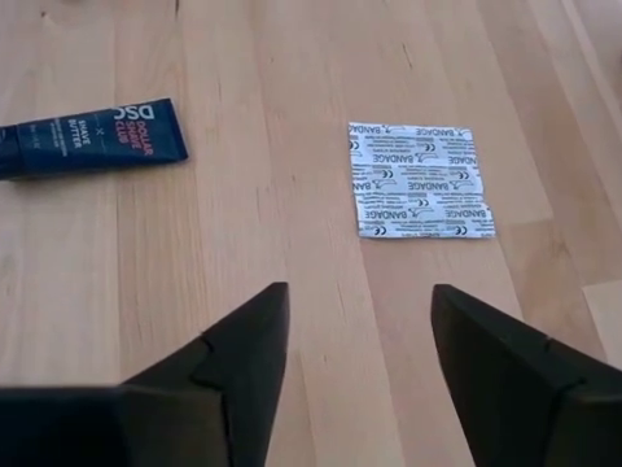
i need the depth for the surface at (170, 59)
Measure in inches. I'd say 11.4 inches.
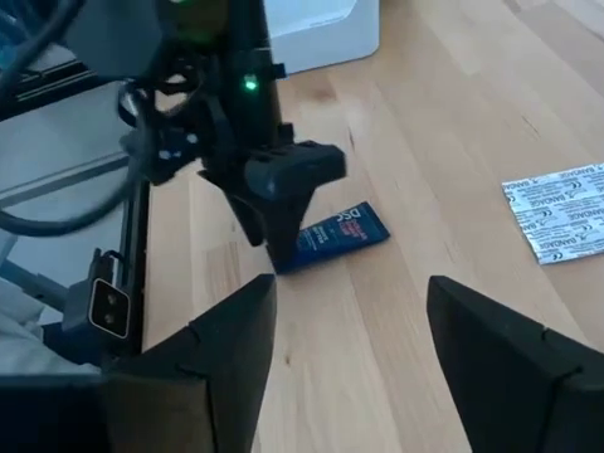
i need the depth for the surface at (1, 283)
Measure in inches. I'd say 31.6 inches.
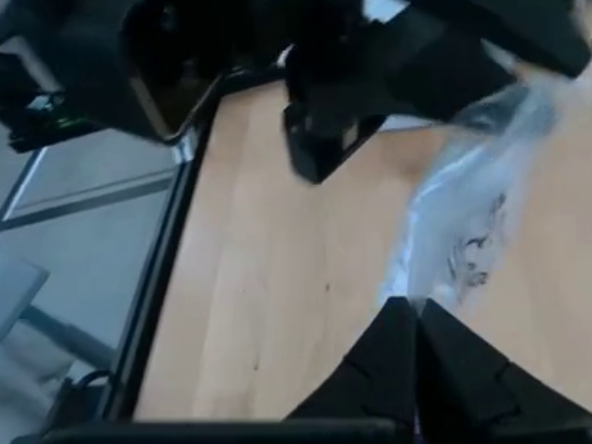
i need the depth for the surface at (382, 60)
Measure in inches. I'd say 6.3 inches.
